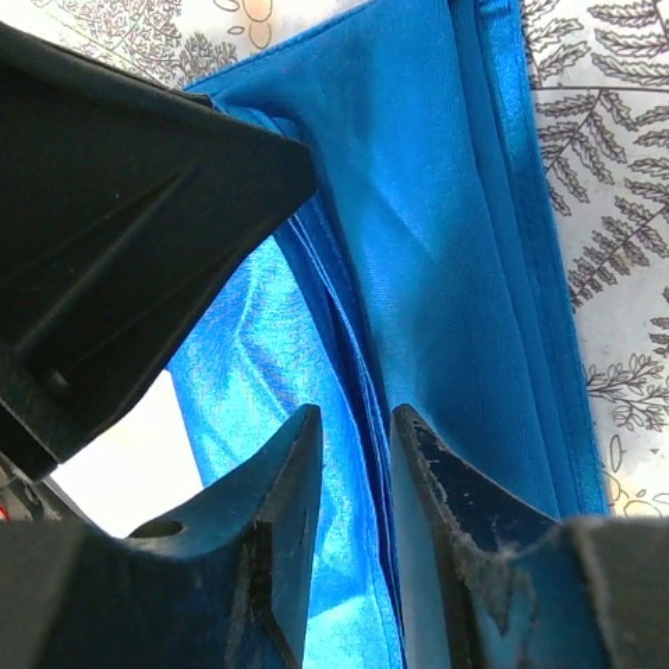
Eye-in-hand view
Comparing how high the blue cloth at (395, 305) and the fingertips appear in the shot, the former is higher.
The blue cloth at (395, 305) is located 3 centimeters from the end effector's fingertips.
